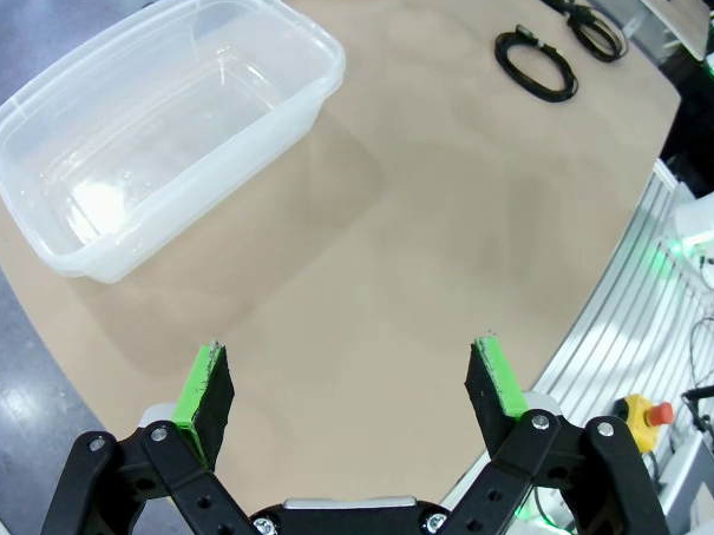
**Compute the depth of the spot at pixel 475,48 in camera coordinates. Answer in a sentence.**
In this image, the depth of the spot at pixel 475,48 is roughly 23.2 inches.

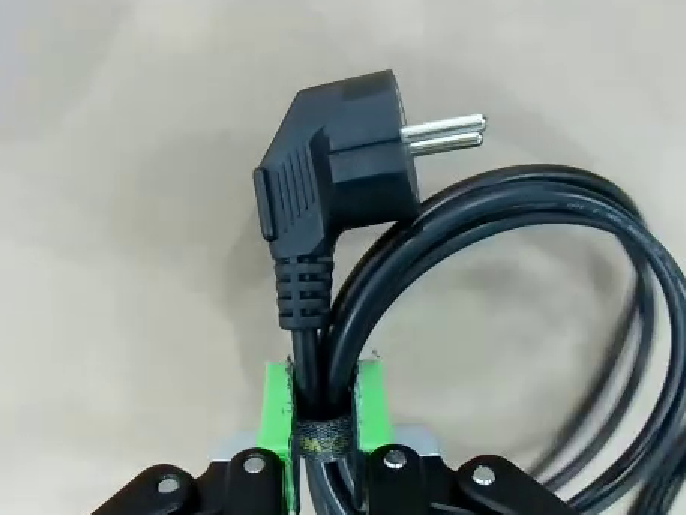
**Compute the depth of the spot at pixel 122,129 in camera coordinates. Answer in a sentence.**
In this image, the depth of the spot at pixel 122,129 is roughly 6.4 inches.

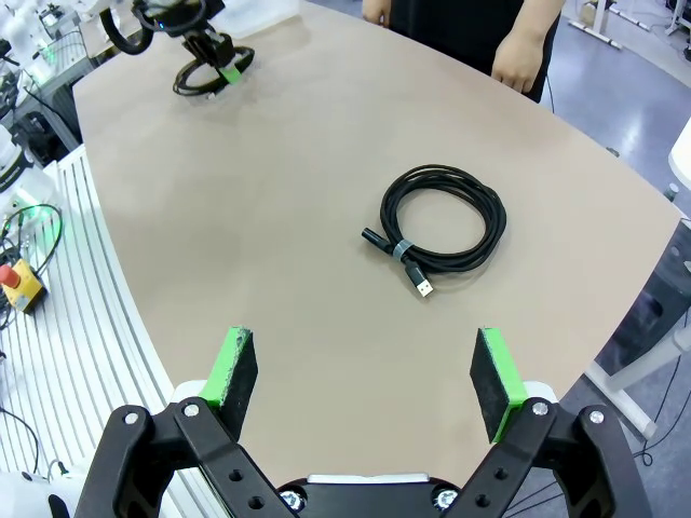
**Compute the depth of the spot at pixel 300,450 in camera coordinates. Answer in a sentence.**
In this image, the depth of the spot at pixel 300,450 is roughly 12.1 inches.

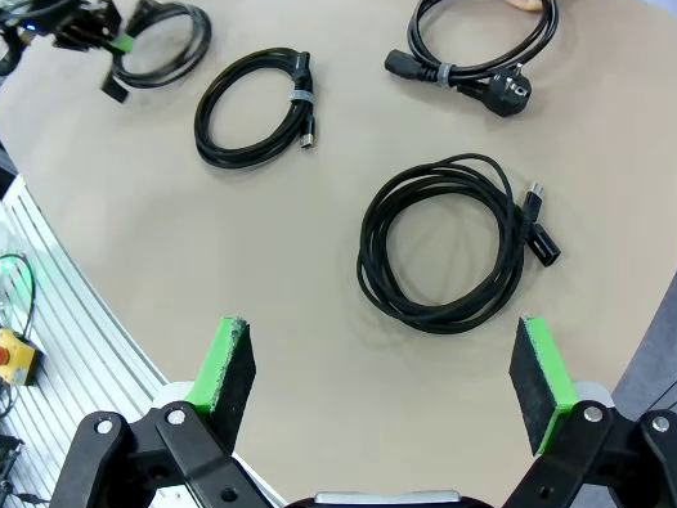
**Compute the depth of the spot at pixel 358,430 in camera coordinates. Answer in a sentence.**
In this image, the depth of the spot at pixel 358,430 is roughly 13.4 inches.

